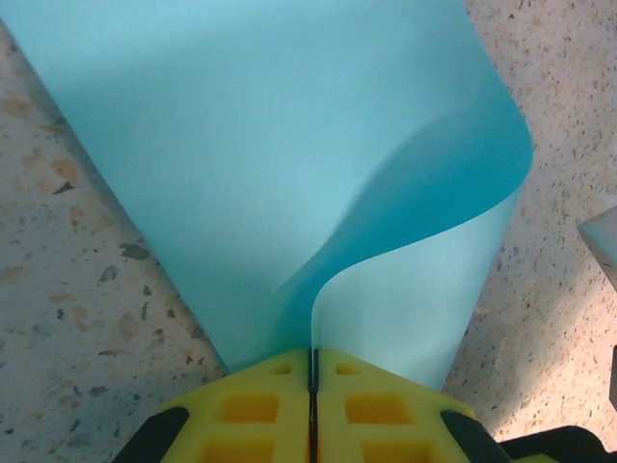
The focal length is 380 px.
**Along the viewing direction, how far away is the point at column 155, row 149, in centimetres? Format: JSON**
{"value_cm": 6.9}

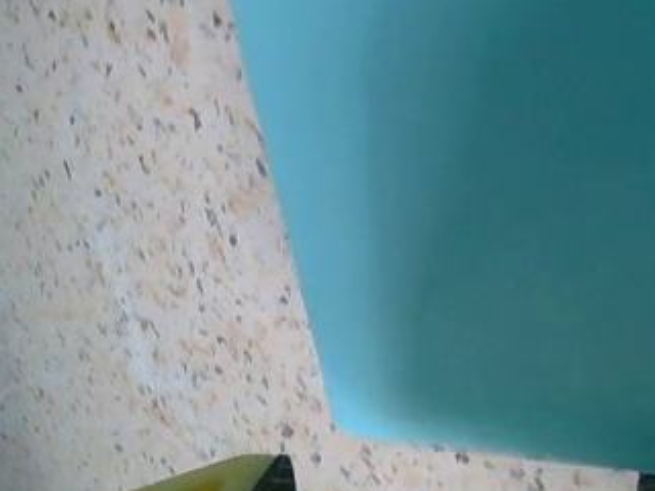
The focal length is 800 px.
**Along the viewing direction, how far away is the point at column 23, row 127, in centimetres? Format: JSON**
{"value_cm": 19.6}

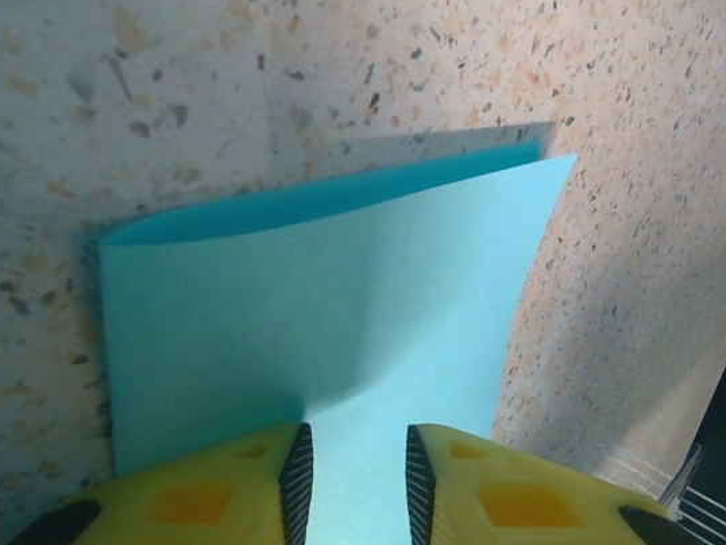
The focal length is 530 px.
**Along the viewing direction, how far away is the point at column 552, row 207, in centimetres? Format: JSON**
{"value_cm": 13.0}

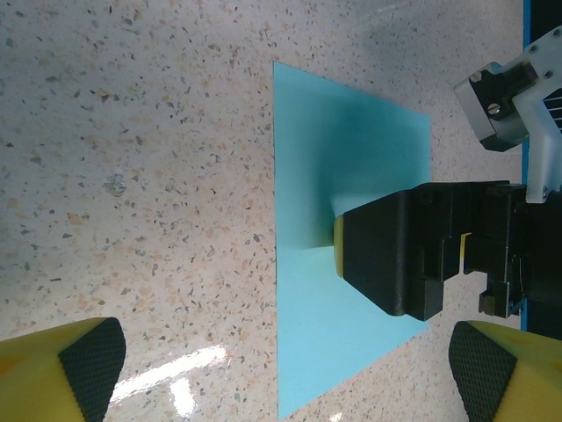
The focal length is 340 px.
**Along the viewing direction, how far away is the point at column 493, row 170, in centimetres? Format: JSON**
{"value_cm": 46.0}

